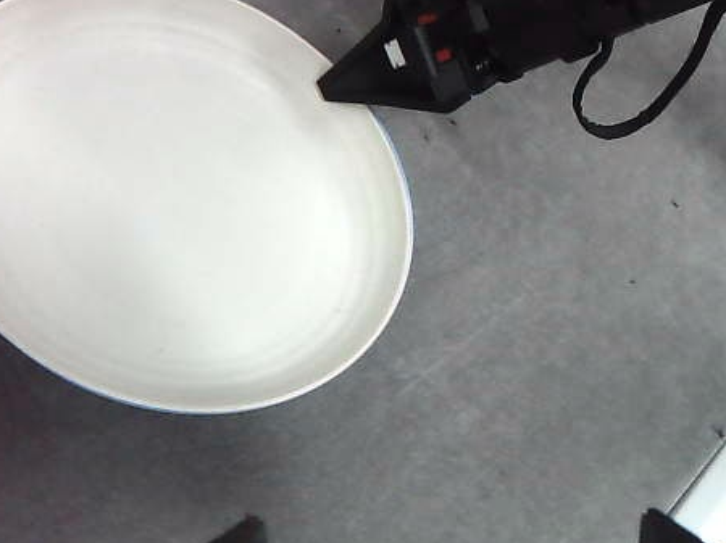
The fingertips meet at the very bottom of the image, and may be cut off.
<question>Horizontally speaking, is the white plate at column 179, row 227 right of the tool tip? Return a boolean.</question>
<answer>False</answer>
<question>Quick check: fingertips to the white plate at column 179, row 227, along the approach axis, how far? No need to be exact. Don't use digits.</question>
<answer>Twenty-two centimetres.</answer>
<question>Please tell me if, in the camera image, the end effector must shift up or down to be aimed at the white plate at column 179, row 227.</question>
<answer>Up.</answer>
